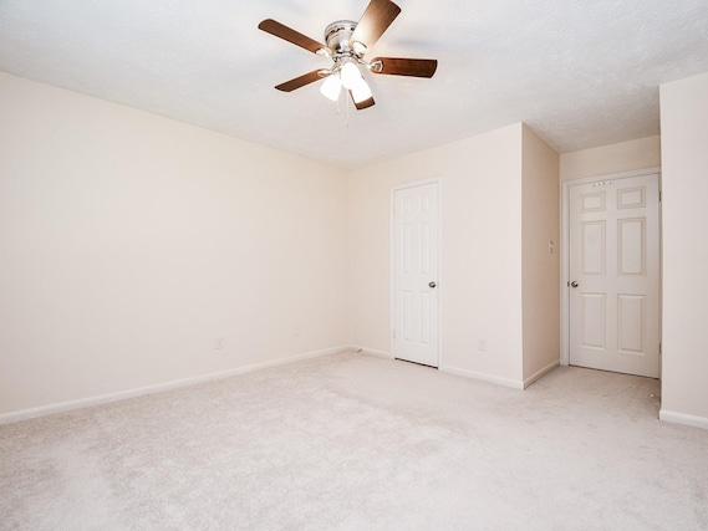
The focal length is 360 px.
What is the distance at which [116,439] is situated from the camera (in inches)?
98.1

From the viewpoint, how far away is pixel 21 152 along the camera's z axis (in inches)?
111

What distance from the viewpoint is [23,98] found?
9.25ft

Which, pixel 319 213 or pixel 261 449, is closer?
pixel 261 449

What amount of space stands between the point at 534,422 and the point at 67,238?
12.8 feet

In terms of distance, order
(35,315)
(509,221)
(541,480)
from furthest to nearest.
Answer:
(509,221) > (35,315) > (541,480)

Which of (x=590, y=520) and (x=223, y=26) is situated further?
(x=223, y=26)

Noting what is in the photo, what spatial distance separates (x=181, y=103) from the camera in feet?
10.4

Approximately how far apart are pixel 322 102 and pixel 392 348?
9.78 feet

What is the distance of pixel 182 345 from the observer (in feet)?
11.7

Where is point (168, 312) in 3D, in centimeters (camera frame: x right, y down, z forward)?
(-175, 45, 350)

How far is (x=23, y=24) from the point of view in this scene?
2189 mm

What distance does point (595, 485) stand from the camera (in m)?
1.84

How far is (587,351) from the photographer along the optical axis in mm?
4065

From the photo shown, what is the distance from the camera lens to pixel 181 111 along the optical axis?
3.31 meters

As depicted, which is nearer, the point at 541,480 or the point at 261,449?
the point at 541,480

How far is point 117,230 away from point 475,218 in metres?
3.40

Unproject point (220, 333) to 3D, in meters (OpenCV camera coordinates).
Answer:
(-1.39, 0.72, 3.83)

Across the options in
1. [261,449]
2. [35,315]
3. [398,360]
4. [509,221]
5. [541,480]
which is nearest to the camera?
[541,480]

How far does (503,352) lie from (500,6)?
2.87 meters

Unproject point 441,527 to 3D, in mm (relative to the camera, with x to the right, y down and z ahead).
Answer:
(391, 1169, 1585)

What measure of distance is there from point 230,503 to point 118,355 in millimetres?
2042

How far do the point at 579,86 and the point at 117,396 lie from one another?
14.9 feet
